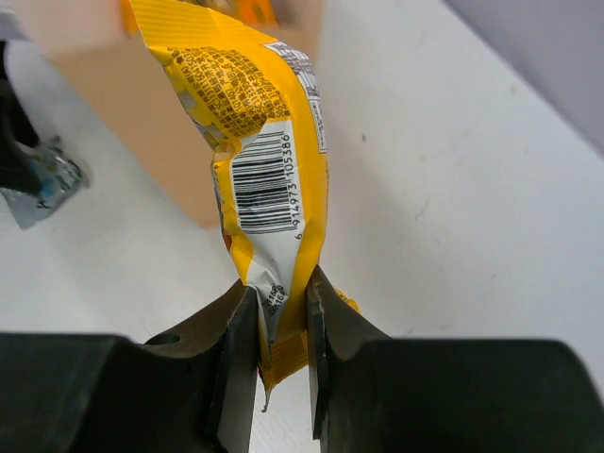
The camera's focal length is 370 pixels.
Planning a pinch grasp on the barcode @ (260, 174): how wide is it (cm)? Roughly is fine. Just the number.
2

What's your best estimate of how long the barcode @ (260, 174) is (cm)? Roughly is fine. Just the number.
3

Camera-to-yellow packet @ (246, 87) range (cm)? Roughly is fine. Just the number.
10

